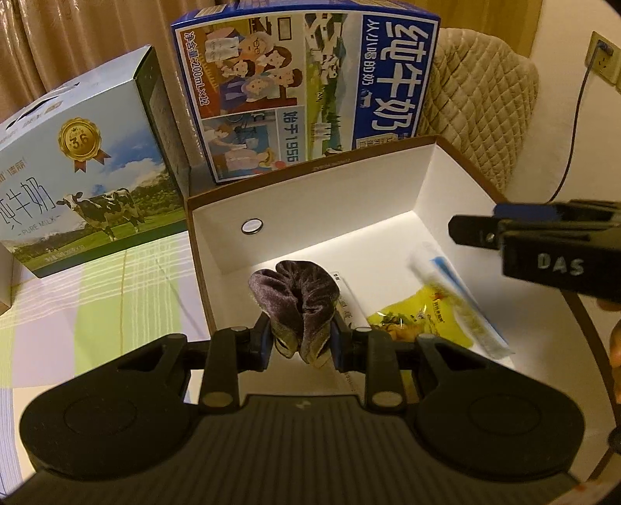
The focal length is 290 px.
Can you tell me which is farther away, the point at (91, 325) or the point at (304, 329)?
The point at (91, 325).

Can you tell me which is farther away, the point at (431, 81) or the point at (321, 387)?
The point at (431, 81).

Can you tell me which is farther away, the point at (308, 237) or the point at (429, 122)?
The point at (429, 122).

